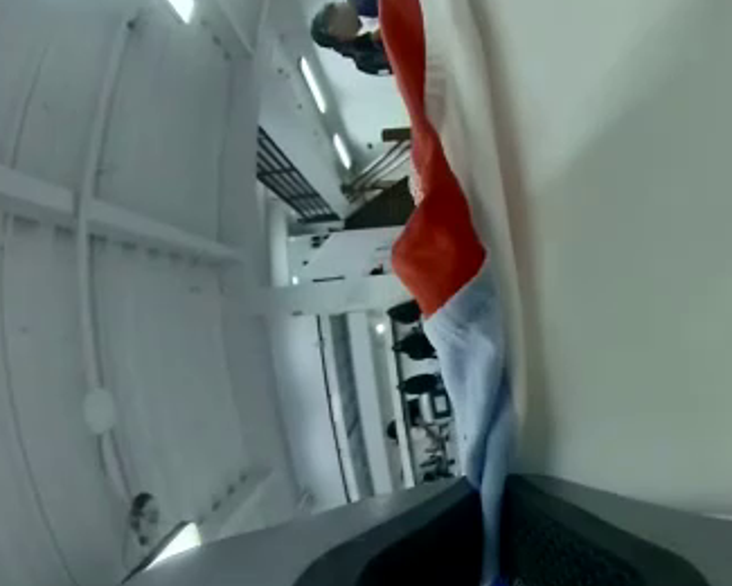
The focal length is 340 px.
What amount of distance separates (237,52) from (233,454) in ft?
11.821

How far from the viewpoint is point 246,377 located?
307.3 centimetres

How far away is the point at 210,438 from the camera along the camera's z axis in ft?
8.345

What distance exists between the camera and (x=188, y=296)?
260.1 cm

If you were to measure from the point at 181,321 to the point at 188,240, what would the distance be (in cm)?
57.3

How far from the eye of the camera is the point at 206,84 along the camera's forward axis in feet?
9.217

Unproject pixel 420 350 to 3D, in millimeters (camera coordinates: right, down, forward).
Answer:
(352, 387, 2261)

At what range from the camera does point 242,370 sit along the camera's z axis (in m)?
3.067

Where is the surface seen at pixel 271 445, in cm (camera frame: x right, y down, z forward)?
(-92.2, 136.8, 308.8)

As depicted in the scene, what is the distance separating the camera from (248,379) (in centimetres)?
307.4

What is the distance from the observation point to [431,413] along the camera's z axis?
2.455 m

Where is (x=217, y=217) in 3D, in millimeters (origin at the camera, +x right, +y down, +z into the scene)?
(-1328, -657, 3083)

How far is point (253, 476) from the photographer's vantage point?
284.6 cm

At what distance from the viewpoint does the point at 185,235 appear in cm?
234.2
